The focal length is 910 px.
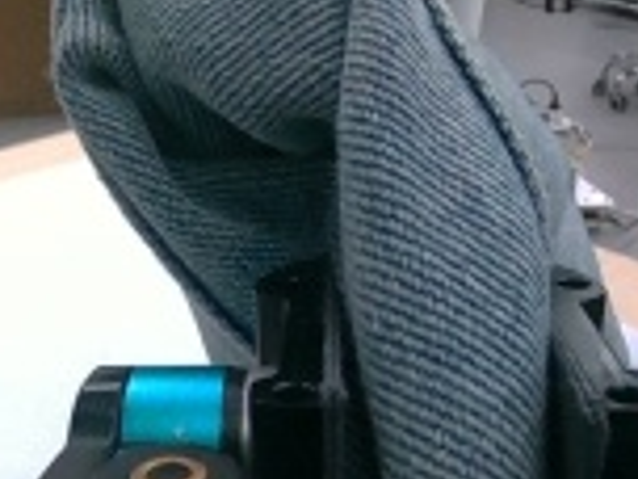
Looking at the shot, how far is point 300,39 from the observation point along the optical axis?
3.73 inches

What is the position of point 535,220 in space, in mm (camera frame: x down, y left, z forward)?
(-2, -21, 90)

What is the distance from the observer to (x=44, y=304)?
15.21 inches

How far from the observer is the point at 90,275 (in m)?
0.416

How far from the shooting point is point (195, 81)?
0.326 feet

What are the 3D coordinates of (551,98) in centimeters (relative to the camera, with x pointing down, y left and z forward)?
(-46.9, -78.8, 311.6)

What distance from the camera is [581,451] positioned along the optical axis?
8.3 centimetres

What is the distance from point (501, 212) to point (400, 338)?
1.6cm

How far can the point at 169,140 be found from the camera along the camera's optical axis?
10.8cm

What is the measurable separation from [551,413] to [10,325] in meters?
0.318

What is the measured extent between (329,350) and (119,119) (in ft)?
0.128

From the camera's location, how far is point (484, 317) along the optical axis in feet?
0.277

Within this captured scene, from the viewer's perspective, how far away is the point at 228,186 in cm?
10.9

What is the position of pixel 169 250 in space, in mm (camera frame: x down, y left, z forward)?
(2, 19, 116)

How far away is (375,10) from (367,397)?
0.122ft

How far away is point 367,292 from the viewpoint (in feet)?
0.277
